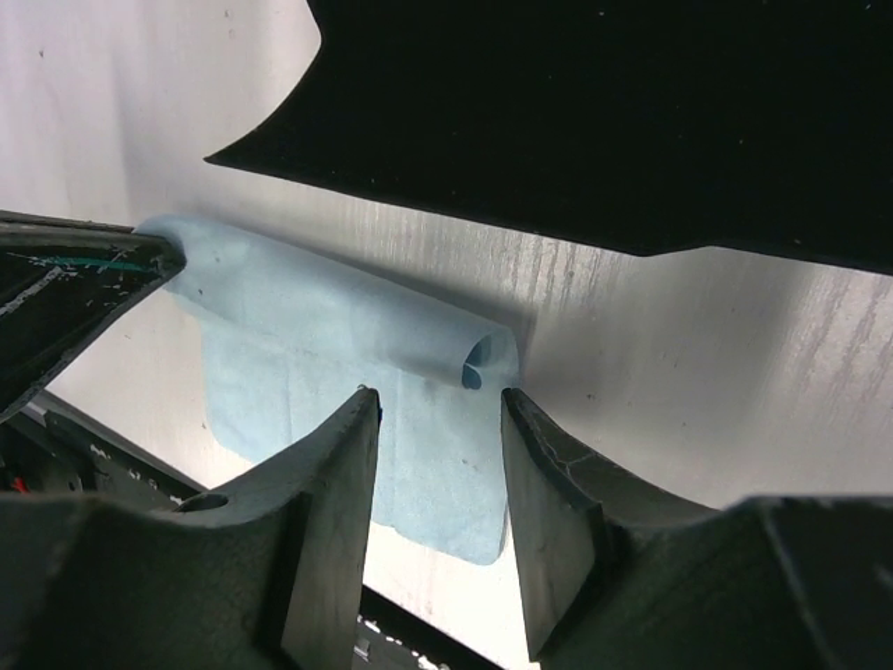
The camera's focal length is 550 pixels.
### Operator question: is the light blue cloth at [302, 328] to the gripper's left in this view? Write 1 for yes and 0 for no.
1

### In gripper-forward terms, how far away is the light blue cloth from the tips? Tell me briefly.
That'd be 3 centimetres.

